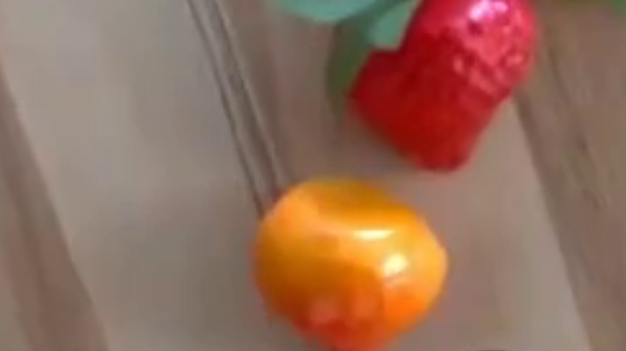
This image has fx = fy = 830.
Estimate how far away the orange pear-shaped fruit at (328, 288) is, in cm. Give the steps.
Actual size ≈ 2.8 cm
Edge pixels: (261, 225), (387, 343)
Size in pixels = sqrt((387 - 261)^2 + (343 - 225)^2) = 173 px
Distance = focal length * actual size / size in pixels = 830 * 2.8 / 173 = 13.4 cm
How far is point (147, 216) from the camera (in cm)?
15.8
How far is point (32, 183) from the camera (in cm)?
15.8
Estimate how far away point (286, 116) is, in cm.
15.3
